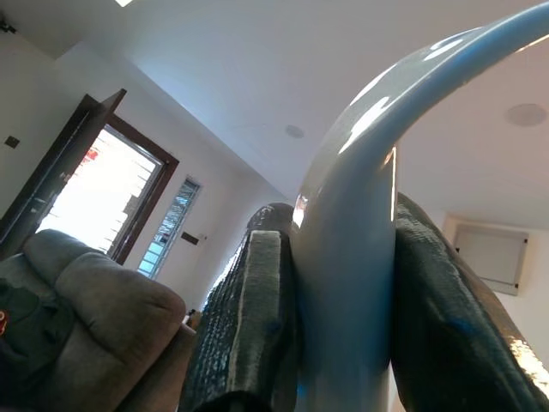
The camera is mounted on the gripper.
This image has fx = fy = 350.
<question>Is pixel (316, 288) nearer the camera than pixel (20, 390), or is it the reverse? Use a full sentence.</question>
<answer>Comparing how far pixel (316, 288) and pixel (20, 390) are from the camera, the nearer is pixel (316, 288).</answer>
<question>Please report the distance between the lens and pixel (334, 333). Use a full sentence.</question>
<answer>Pixel (334, 333) lies at roughly 6.8 centimetres from the camera.</answer>
<question>How far into the scene is pixel (369, 237), counting from the camera? Use a full sentence.</question>
<answer>In this image, the depth of pixel (369, 237) is roughly 6.5 centimetres.</answer>
<question>distance camera pixel (387, 310)
Use a full sentence.</question>
<answer>Relative to the camera, pixel (387, 310) sits at a depth of 6.7 centimetres.</answer>
